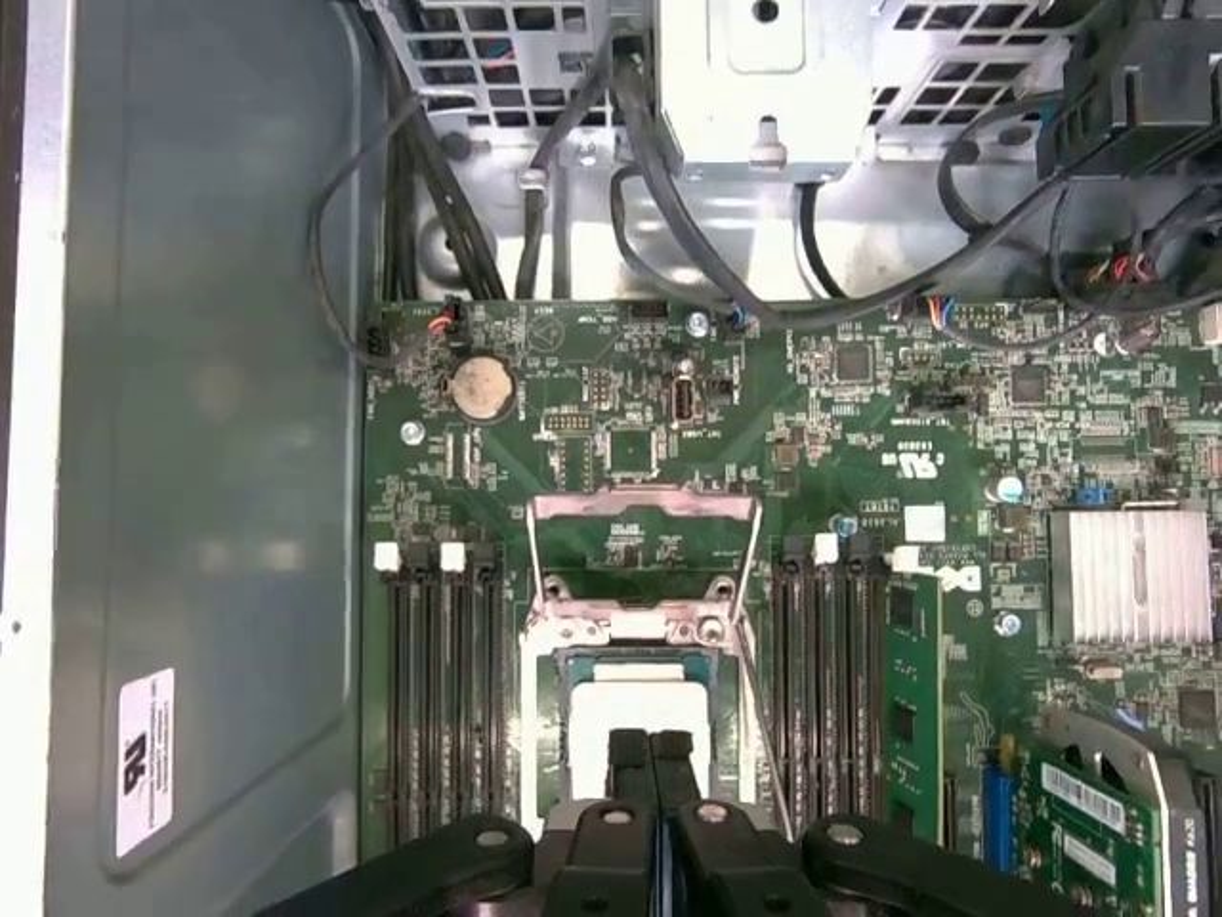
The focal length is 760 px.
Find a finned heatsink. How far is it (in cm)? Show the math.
Position in the image: (1127, 574)
Edge pixels: (1133, 511), (1133, 642)
Size in the image = 642 - 511 = 131 px
Actual size ≈ 4.1 cm
Depth = focal length · actual size / size in the image = 760 · 4.1 / 131 = 23.8 cm
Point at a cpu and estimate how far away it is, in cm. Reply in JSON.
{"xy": [608, 700], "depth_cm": 23.7}
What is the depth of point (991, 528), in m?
0.247
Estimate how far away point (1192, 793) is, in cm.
17.5
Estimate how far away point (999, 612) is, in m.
0.246
